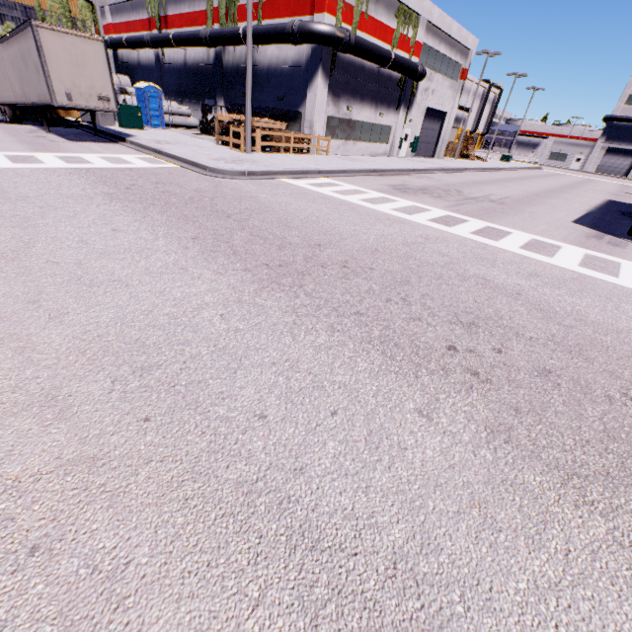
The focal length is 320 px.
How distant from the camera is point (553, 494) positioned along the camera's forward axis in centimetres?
255

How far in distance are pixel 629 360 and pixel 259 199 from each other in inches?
363

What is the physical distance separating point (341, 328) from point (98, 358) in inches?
109

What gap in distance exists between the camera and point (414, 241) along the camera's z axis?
8078 mm

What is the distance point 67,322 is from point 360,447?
3543mm

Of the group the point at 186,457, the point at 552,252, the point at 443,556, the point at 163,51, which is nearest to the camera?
the point at 443,556

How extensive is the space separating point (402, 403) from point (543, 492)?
4.21 feet

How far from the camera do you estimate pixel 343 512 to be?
2.24 meters

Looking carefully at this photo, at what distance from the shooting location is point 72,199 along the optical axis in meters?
7.53

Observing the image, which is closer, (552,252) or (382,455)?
(382,455)

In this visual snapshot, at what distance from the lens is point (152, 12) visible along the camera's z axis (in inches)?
1176

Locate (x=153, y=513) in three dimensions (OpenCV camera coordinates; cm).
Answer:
(-107, 130, 209)

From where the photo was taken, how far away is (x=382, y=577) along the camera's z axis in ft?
6.37

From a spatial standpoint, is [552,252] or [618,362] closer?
[618,362]

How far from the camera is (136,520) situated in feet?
6.68

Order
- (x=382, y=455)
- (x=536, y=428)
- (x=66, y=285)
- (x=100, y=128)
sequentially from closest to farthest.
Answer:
(x=382, y=455)
(x=536, y=428)
(x=66, y=285)
(x=100, y=128)

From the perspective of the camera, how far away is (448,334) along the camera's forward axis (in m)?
4.45

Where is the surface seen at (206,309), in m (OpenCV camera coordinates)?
(-1.46, -0.09, 4.23)

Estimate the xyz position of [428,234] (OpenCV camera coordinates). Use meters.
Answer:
(3.12, -2.27, 8.80)

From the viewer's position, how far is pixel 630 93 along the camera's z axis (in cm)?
5497

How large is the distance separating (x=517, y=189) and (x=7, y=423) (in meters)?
26.7

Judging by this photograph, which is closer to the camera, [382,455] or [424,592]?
[424,592]

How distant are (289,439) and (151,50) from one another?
145ft
